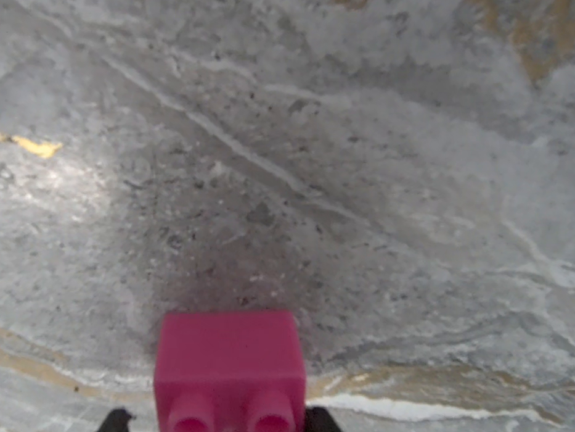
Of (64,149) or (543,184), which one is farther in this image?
(543,184)

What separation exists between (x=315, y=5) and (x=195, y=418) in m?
0.079

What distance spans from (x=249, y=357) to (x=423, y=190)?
1.96 inches

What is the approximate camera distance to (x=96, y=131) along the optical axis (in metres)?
0.077

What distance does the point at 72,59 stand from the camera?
0.232 ft

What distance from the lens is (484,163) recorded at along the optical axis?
0.308 feet

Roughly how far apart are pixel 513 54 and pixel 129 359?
10.6 cm

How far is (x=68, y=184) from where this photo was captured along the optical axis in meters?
0.081

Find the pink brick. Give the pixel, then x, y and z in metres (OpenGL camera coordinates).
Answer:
(227, 355), at (-0.014, -0.028, -0.089)

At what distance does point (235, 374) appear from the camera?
0.277 feet

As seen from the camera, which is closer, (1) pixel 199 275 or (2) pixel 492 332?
(1) pixel 199 275

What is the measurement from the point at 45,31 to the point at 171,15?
23 millimetres

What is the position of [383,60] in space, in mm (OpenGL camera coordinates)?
(17, 28, -81)

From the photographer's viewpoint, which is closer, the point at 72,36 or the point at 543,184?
the point at 72,36

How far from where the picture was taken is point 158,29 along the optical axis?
2.81 inches

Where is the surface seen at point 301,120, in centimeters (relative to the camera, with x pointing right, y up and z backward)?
(0.2, 1.8, -8.3)

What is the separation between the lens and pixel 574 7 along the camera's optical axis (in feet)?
0.271

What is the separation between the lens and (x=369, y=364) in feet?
0.377
